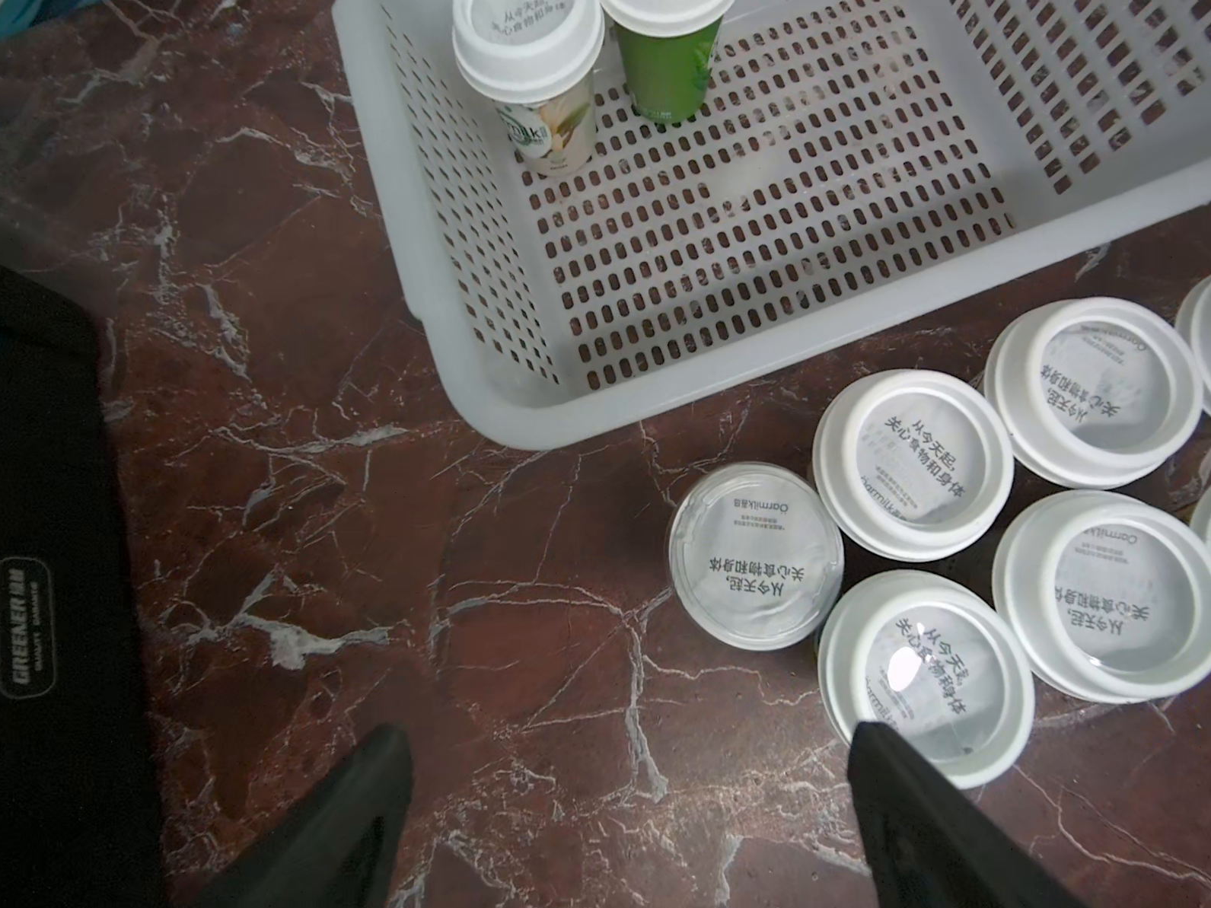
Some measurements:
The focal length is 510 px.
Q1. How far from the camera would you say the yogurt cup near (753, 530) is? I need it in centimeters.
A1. 21.7 cm or so.

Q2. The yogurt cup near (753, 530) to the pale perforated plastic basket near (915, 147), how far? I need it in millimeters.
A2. That's roughly 241 mm.

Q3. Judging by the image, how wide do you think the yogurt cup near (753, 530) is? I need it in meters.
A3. 0.069 m

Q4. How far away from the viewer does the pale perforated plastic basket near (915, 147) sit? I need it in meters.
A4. Roughly 0.297 m from the viewpoint.

